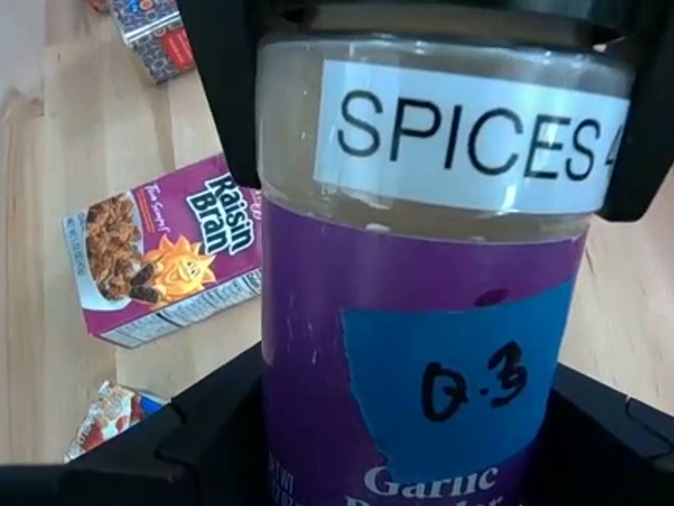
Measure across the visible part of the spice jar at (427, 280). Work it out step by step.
True size ≈ 4.0 cm
Opposite edges: (262, 280), (575, 280)
Size in the image = 575 − 262 = 313 px
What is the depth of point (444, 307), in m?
0.056
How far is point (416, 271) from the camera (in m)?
0.054
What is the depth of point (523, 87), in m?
0.048
